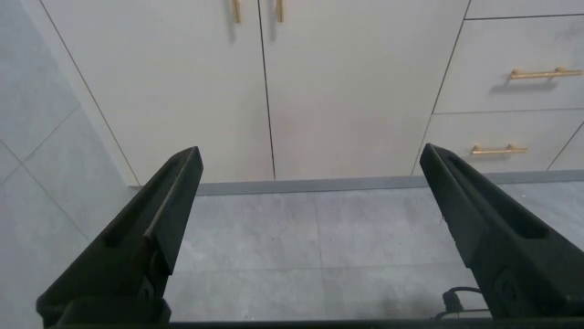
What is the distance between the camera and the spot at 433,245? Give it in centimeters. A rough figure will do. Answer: ~86 centimeters
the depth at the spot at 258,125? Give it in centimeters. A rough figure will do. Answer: ~78 centimeters
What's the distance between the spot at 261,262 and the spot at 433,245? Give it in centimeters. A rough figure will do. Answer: ~51 centimeters
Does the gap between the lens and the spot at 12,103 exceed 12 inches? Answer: yes
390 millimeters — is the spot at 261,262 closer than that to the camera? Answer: no
